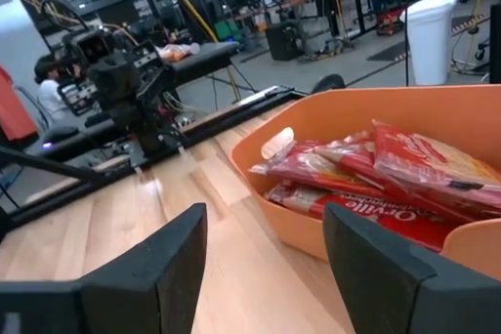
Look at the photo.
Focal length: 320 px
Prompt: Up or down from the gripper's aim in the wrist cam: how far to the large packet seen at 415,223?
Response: It's 0.07 m down.

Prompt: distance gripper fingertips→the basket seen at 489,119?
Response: approx 0.29 m

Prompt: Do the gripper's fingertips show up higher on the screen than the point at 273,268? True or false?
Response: True.

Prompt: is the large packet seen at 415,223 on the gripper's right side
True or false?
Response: true

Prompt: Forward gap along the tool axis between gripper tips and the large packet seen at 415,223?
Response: I'd say 0.11 m.

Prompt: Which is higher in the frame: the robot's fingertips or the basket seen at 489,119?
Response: In the frame, the basket seen at 489,119 appears higher than the robot's fingertips.

